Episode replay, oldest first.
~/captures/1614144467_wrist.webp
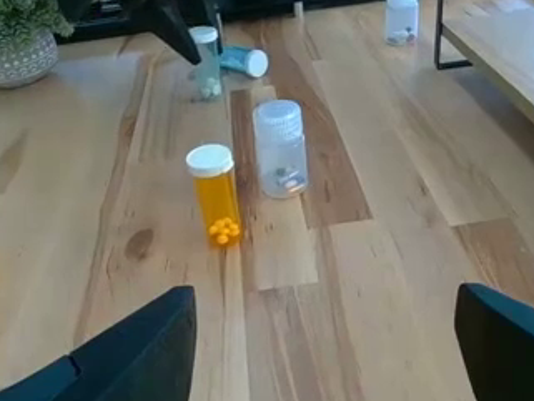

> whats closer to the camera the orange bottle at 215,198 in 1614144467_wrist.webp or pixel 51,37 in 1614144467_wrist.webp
the orange bottle at 215,198 in 1614144467_wrist.webp
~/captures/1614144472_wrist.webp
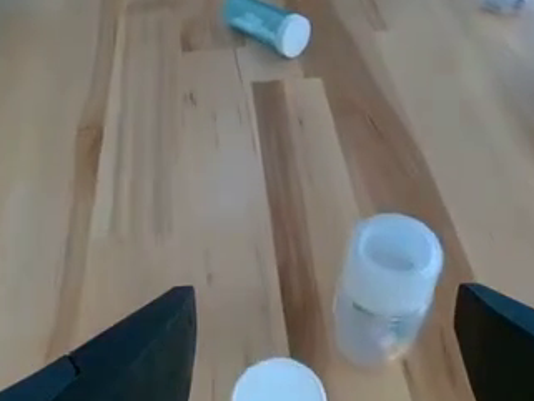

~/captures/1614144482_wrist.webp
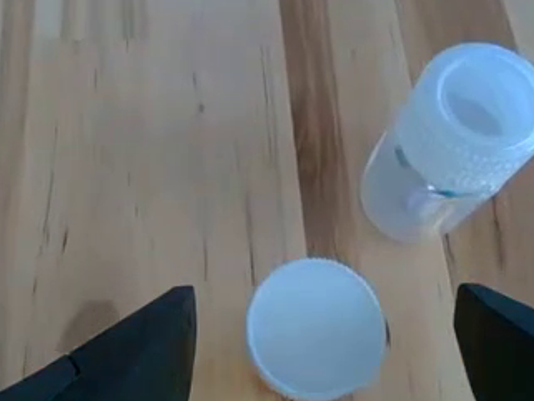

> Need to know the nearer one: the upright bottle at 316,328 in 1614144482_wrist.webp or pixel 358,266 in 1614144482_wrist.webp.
the upright bottle at 316,328 in 1614144482_wrist.webp
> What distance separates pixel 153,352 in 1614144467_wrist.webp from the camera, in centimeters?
7.9 cm
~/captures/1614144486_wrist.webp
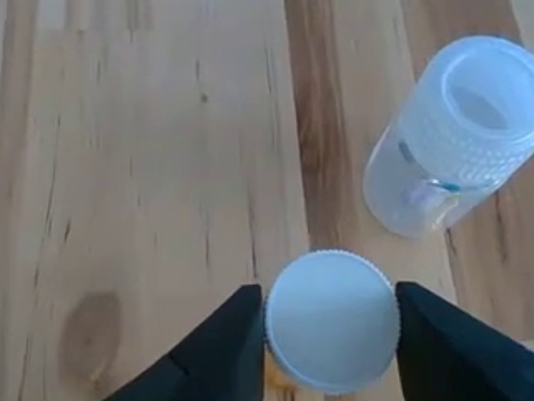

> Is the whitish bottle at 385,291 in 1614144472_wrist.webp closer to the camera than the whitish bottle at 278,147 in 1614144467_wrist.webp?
yes
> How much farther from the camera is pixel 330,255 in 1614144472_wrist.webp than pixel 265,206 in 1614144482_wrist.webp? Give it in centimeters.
7.7 cm
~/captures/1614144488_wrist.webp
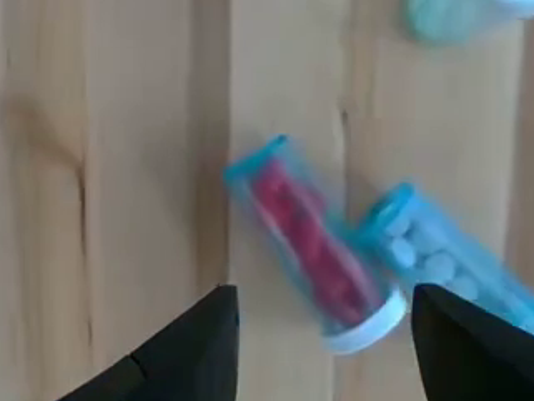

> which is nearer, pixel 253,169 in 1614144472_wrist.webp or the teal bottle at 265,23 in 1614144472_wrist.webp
pixel 253,169 in 1614144472_wrist.webp
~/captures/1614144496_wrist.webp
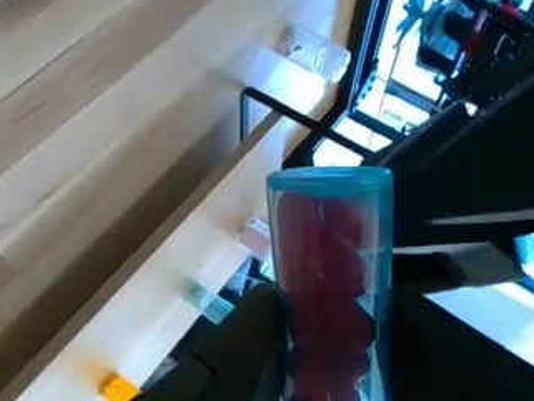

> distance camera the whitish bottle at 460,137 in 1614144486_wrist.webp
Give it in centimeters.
11.8 cm
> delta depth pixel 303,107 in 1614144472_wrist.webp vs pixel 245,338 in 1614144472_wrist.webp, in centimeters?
10.0 cm
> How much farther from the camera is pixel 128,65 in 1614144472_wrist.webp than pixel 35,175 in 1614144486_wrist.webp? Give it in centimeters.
18.4 cm
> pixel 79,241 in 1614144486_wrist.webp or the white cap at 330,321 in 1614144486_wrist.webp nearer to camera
the white cap at 330,321 in 1614144486_wrist.webp
